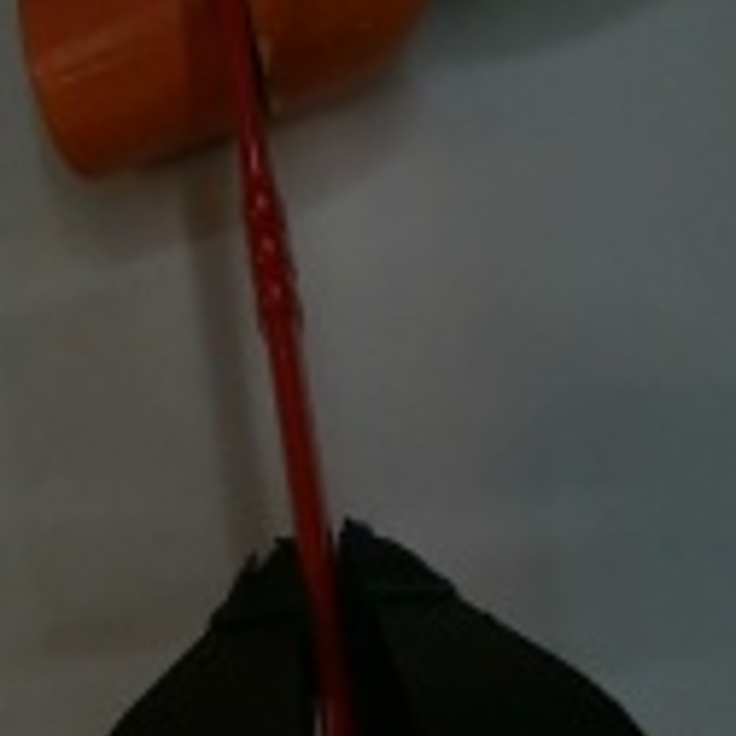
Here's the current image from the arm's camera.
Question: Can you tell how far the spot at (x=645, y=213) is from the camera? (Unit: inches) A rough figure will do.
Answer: 8 in

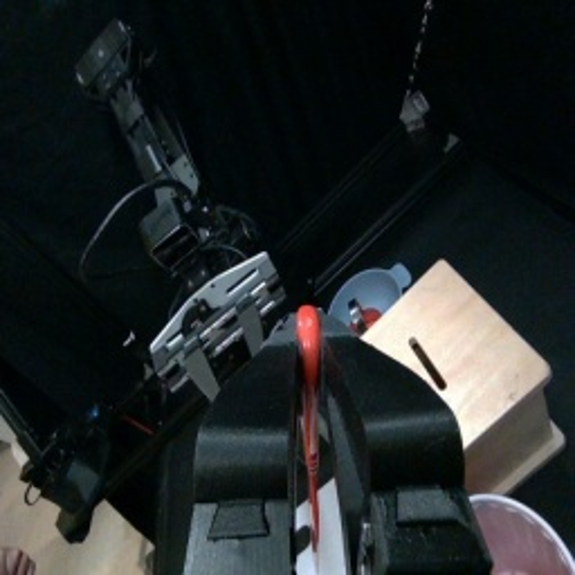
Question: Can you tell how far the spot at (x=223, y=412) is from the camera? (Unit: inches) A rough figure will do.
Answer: 3 in

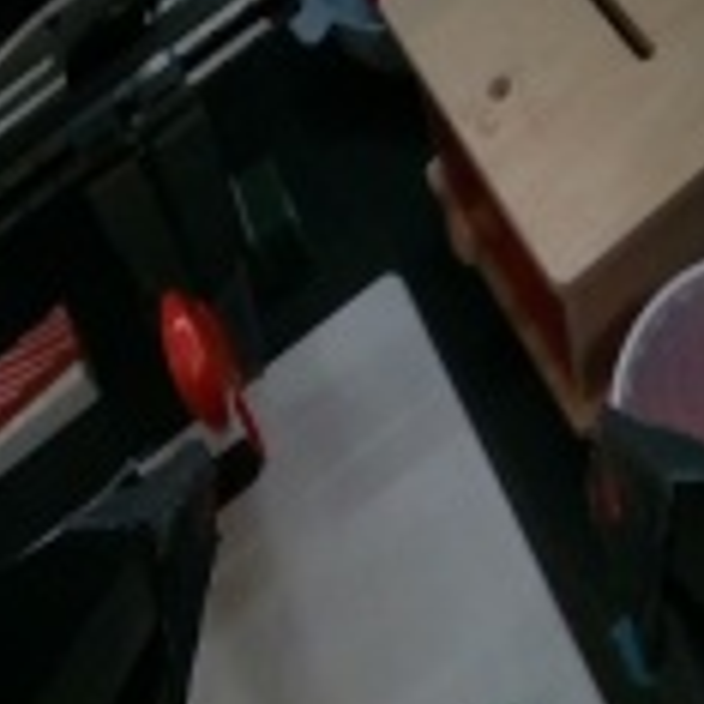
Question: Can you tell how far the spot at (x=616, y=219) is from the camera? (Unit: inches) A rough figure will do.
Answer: 14 in

